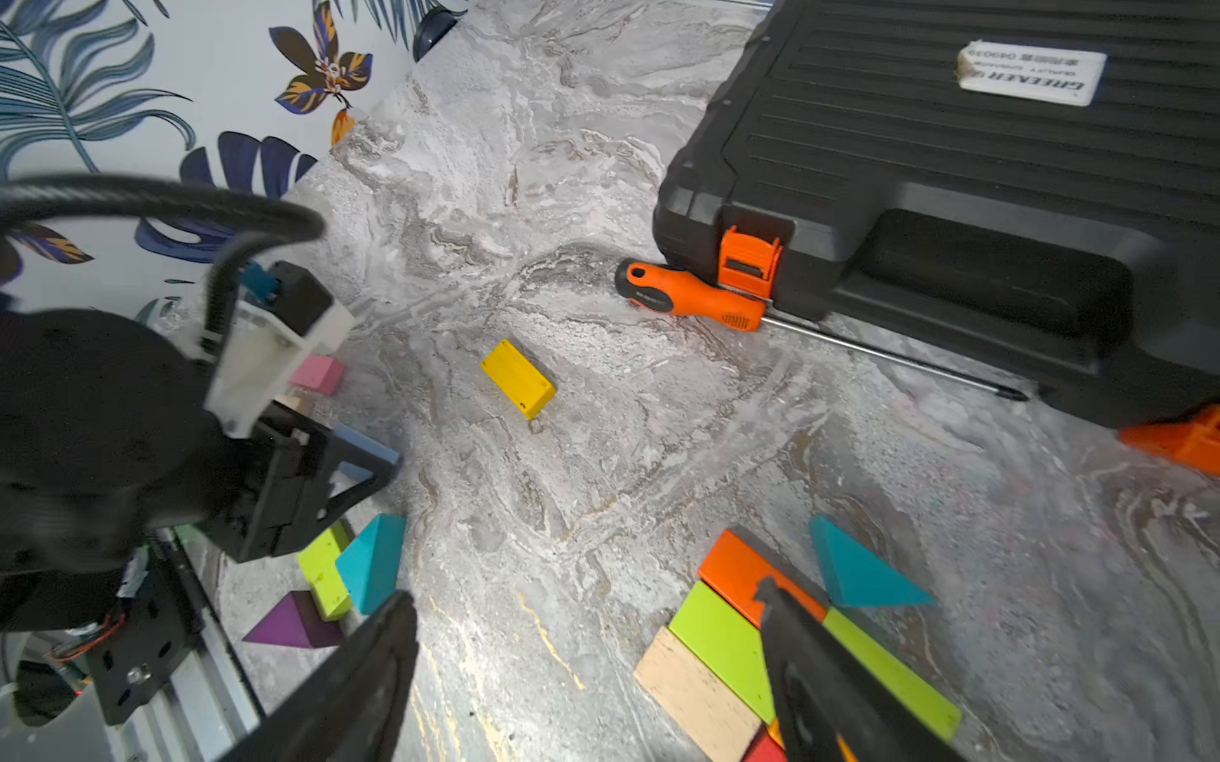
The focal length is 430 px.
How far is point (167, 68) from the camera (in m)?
0.439
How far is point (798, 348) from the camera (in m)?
0.295
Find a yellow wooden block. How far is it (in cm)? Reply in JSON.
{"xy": [518, 379], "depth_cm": 32.3}
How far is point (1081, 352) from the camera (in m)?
0.208
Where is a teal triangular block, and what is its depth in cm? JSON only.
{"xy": [861, 580], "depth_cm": 21.0}
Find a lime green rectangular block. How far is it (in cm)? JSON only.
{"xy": [713, 630], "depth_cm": 22.9}
